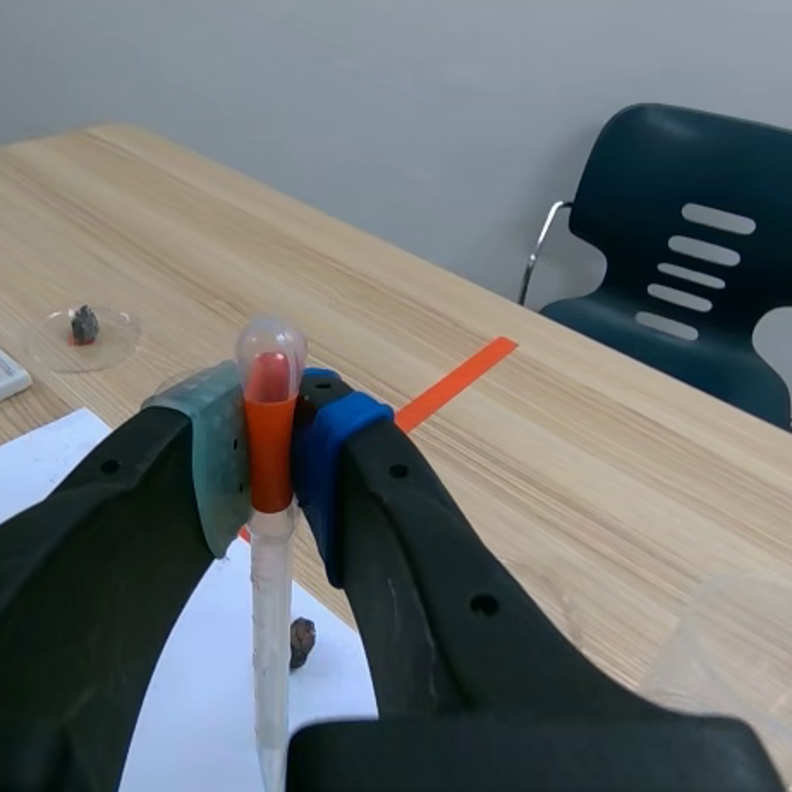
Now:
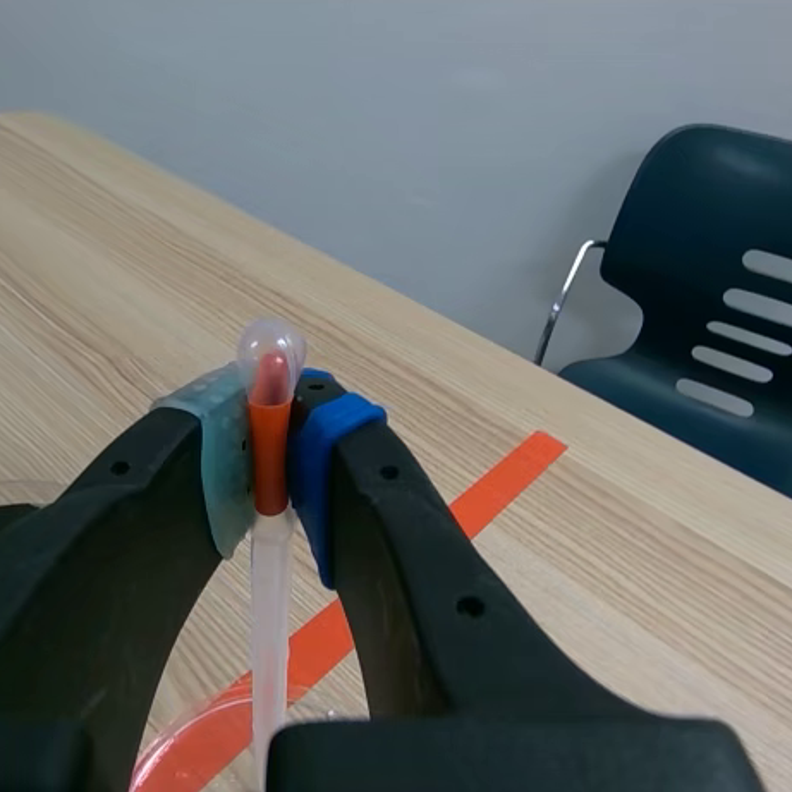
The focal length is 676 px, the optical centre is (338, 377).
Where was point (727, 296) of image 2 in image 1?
[671, 242]
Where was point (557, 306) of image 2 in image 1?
[533, 256]
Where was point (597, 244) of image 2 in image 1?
[565, 204]
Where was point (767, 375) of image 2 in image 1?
[707, 305]
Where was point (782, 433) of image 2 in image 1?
[721, 351]
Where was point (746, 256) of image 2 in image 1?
[684, 209]
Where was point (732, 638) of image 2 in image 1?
[603, 437]
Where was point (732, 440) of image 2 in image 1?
[682, 359]
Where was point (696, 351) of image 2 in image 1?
[651, 288]
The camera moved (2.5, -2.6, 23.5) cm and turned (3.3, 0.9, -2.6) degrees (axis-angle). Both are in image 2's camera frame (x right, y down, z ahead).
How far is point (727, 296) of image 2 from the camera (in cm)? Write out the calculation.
Match in image 1: (671, 242)
Lens distortion: small
With the camera's turn undone = (671, 242) rotated by (-3.3, -0.9, 2.6) degrees = (660, 298)
Shift in x = 660 - 727 = -67 px
Pixels from centre = 660 - 338 = 322 px
Depth = (focal length * move right - pixels from centre * move ahead) / shift = (676 * 2.5 - 322 * 23.5) / (-67) = (1690 - 7567) / (-67) = -5877 / (-67) = 87.7 cm
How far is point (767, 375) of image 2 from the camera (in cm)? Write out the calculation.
Match in image 1: (707, 305)
Lens distortion: small
With the camera's turn undone = (707, 305) rotated by (-3.3, -0.9, 2.6) degrees = (694, 361)
Shift in x = 694 - 767 = -73 px
Pixels from centre = 694 - 338 = 356 px
Depth = (focal length * move right - pixels from centre * move ahead) / shift = (676 * 2.5 - 356 * 23.5) / (-73) = (1690 - 8366) / (-73) = -6676 / (-73) = 91.5 cm
